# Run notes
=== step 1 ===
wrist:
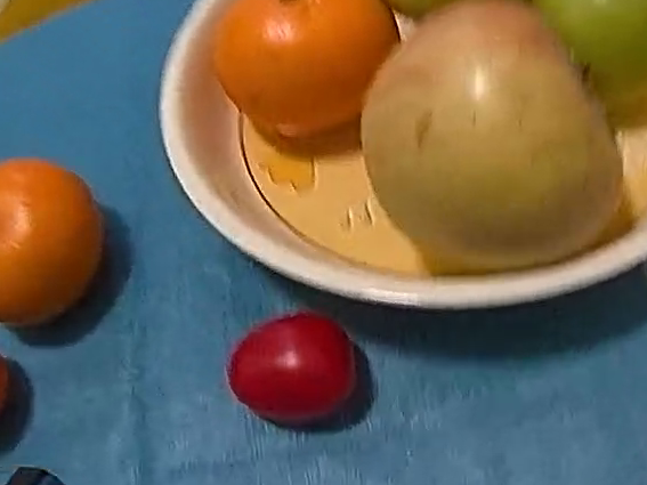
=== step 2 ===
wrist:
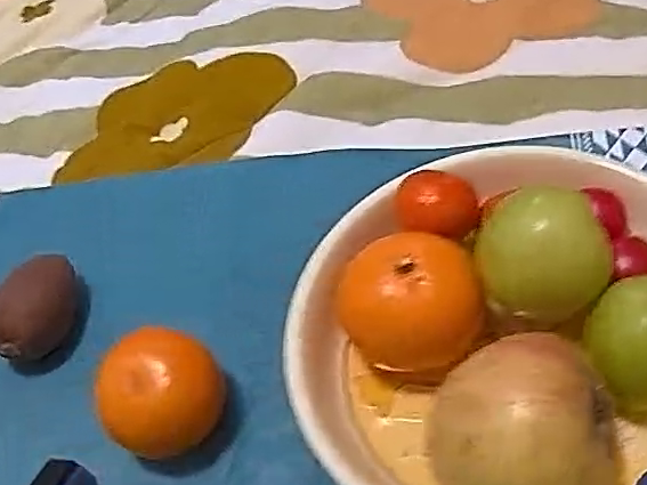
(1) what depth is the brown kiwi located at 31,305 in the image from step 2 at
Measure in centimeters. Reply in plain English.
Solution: The depth at the brown kiwi located at 31,305 in the image from step 2 is 33.5 centimeters.
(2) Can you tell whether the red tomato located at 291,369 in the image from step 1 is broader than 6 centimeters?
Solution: Nope.
